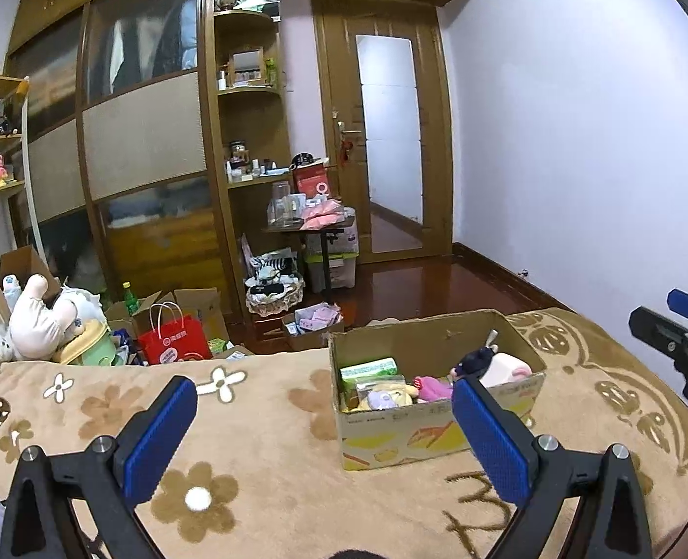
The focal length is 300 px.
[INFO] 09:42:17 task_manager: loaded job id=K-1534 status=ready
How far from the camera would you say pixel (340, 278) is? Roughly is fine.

1.7 m.

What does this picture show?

It shows a bedroom seen over a flower-patterned blanket, with an open cardboard box of assorted items, a wardrobe, shelves and a door behind, and black and blue gripper fingers in the foreground.

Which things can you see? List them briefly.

Cardboard boxes, patterned blanket, wardrobe, shelves, door, red bag, white plush toy, green bottle, gripper fingers

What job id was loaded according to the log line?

K-1534

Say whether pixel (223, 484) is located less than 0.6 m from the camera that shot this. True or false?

True.

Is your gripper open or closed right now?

The gripper is open.

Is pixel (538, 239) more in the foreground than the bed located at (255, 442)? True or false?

False.

